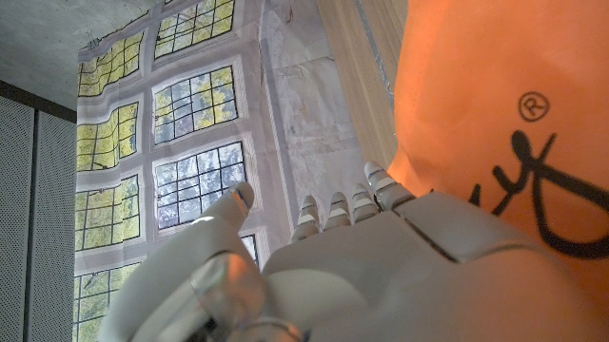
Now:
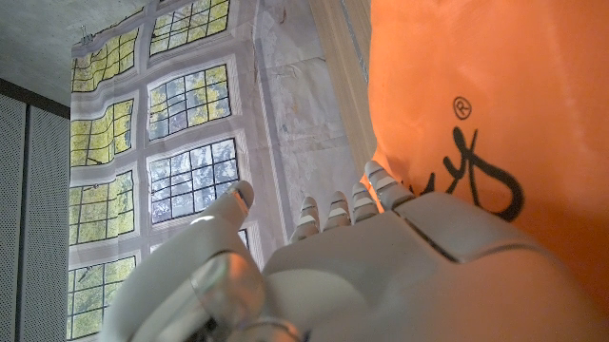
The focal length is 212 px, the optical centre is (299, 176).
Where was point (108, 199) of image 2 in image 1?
[114, 204]
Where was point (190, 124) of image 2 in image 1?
[196, 128]
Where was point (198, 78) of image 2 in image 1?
[204, 80]
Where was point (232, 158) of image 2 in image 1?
[240, 162]
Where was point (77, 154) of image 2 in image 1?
[83, 159]
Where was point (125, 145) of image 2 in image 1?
[130, 149]
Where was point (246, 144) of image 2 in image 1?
[254, 148]
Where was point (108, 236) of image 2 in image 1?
[113, 241]
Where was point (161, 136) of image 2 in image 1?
[167, 140]
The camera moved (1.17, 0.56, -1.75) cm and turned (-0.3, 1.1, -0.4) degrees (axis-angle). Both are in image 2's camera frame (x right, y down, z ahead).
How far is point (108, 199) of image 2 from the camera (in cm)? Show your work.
Match in image 1: (114, 204)
Lens distortion: small
Without the rotation = (114, 204) rotated by (0.3, -1.1, 0.4) degrees = (107, 202)
Parallax in y = 202 - 199 = 3 px, too small to triangulate
Depth ≈ 66.7 cm
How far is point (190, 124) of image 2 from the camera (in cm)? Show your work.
Match in image 1: (196, 128)
Lens distortion: small
Without the rotation = (196, 128) rotated by (0.3, -1.1, 0.4) degrees = (191, 126)
Parallax in y = 126 - 124 = 2 px, too small to triangulate
Depth ≈ 61.5 cm
